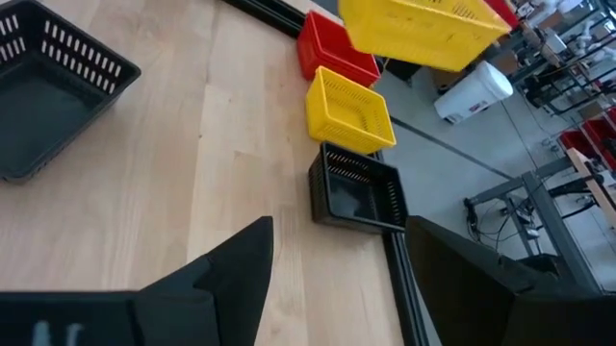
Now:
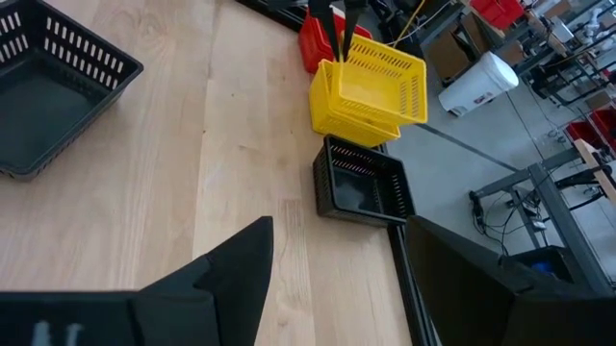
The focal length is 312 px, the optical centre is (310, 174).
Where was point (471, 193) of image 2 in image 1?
[465, 200]
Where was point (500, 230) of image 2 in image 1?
[494, 237]
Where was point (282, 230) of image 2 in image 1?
[278, 235]
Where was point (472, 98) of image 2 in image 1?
[467, 106]
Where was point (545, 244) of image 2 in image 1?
[538, 252]
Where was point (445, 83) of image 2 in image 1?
[440, 90]
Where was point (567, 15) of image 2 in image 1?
[560, 27]
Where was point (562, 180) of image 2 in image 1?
[555, 188]
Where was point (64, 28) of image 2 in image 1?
[62, 31]
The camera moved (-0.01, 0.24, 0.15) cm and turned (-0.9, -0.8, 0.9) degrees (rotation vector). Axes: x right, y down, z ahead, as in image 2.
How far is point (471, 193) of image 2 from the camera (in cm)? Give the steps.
In image 1: (465, 200)
Lens distortion: small
Without the rotation = (465, 200) rotated by (0.9, 0.8, -0.9) degrees = (471, 193)
Disparity in x = 471 − 471 = 0 px, too small to triangulate
Depth ≈ 260.6 cm
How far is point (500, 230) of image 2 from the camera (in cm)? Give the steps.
In image 1: (494, 237)
Lens distortion: small
Without the rotation = (494, 237) rotated by (0.9, 0.8, -0.9) degrees = (500, 229)
Disparity in y = 229 − 230 = -1 px, too small to triangulate
Depth ≈ 256.0 cm
